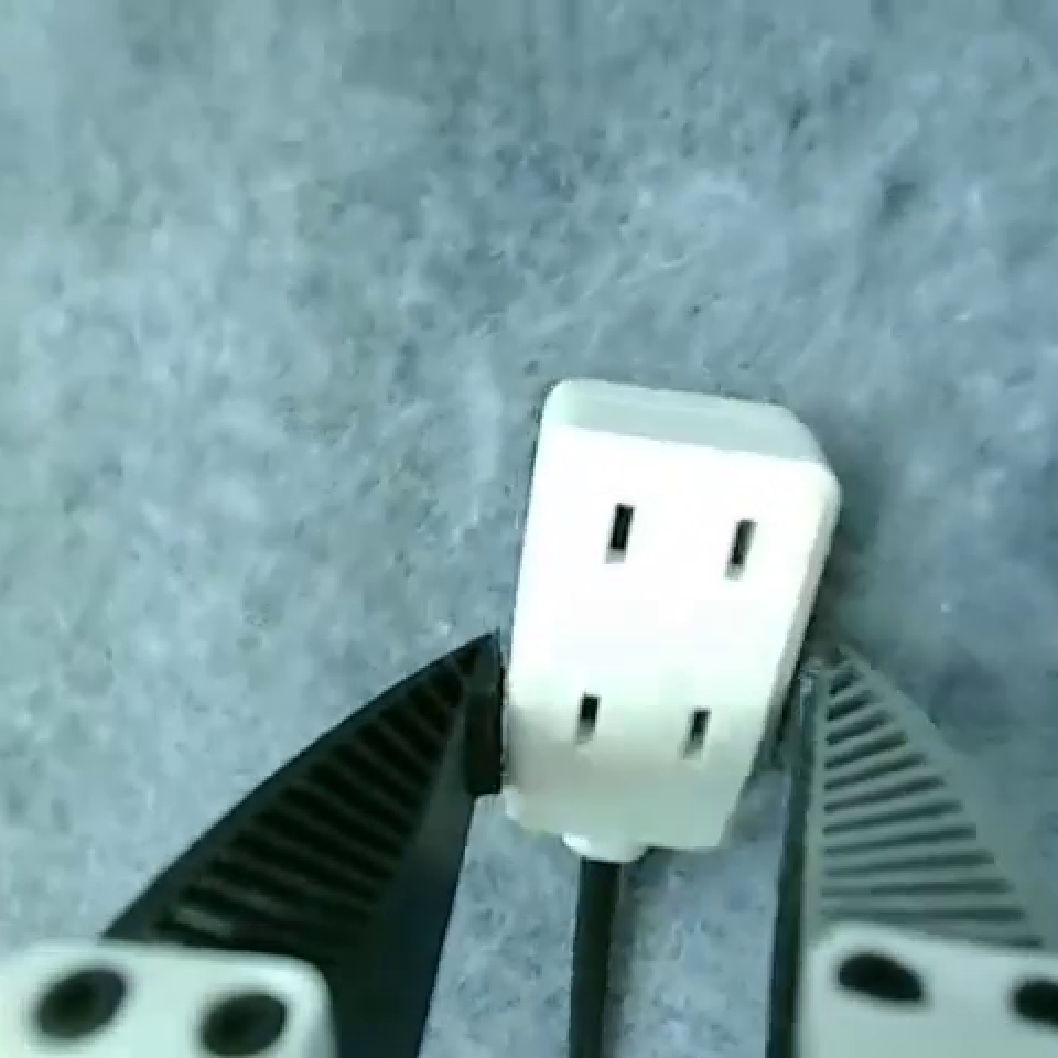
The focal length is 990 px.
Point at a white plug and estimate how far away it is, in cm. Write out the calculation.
Position in the image: (682, 508)
Edge pixels: (516, 608), (798, 647)
Size in the image = sqrt((798 - 516)^2 + (647 - 608)^2) = 285 px
Physical size ≈ 3.1 cm
Depth = focal length * physical size / size in the image = 990 * 3.1 / 285 = 10.8 cm
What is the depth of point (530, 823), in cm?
12.0
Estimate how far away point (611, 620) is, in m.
0.106
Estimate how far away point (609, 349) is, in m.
0.111
